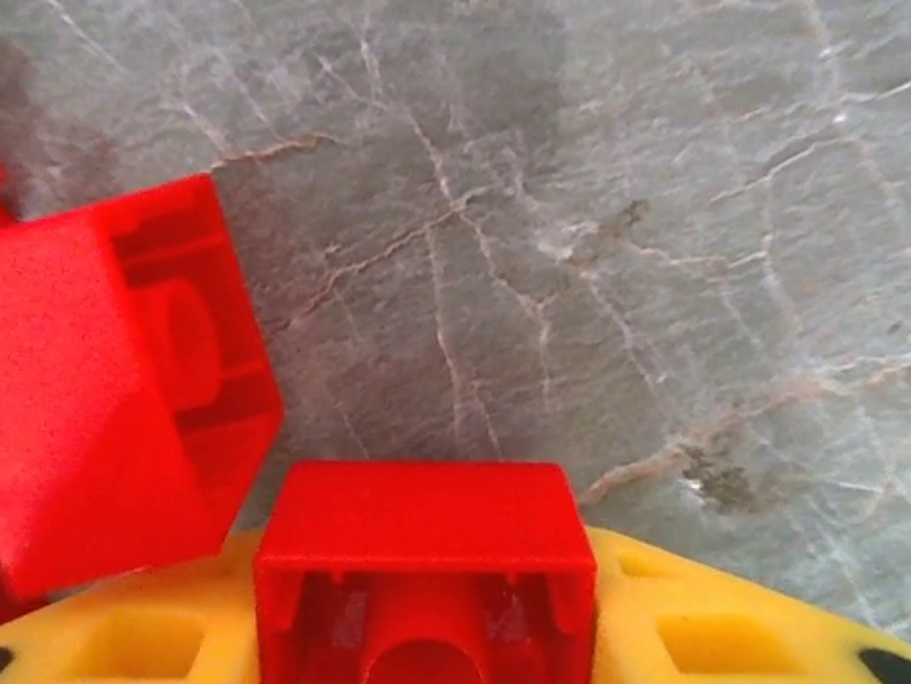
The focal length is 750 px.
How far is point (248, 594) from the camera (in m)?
0.073
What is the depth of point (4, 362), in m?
0.061
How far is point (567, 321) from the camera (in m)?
0.092
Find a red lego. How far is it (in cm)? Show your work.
Position in the image: (427, 544)
Edges: (256, 606), (594, 606)
Span in the image = 594 − 256 = 338 px
Physical span ≈ 3.2 cm
Distance = focal length × physical span / span in the image = 750 × 3.2 / 338 = 7.1 cm
